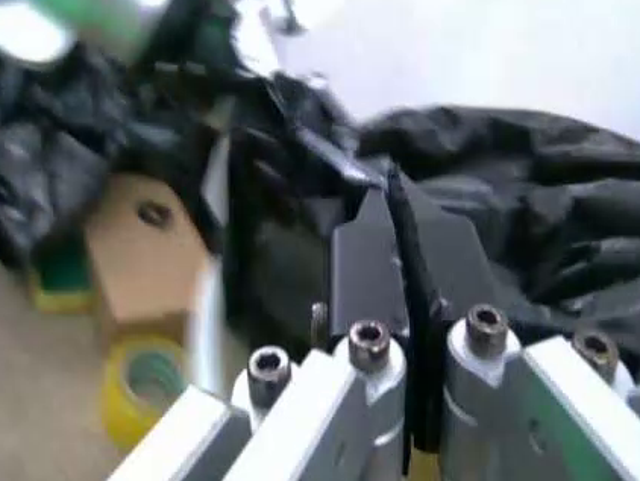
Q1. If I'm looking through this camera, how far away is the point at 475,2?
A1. 545 mm

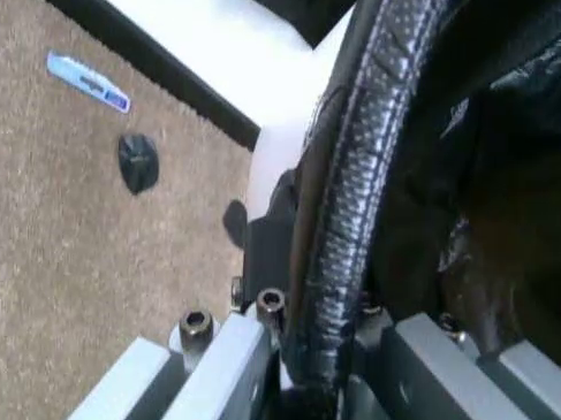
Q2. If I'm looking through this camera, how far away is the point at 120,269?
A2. 460 mm

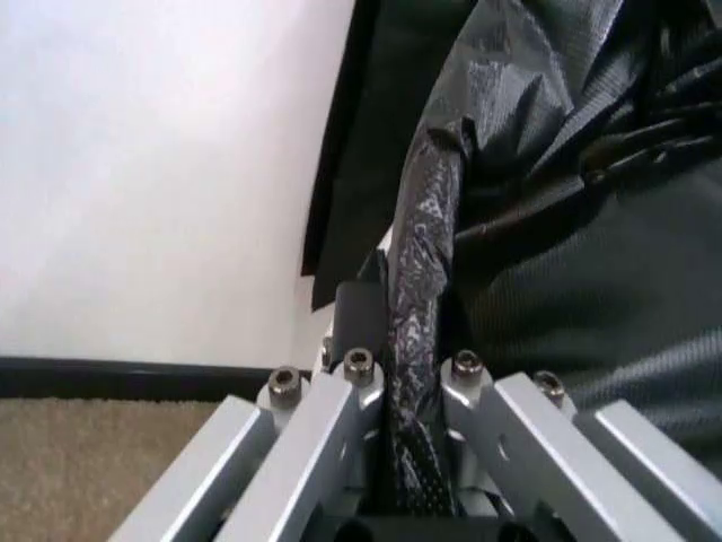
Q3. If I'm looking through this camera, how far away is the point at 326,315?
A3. 463 mm

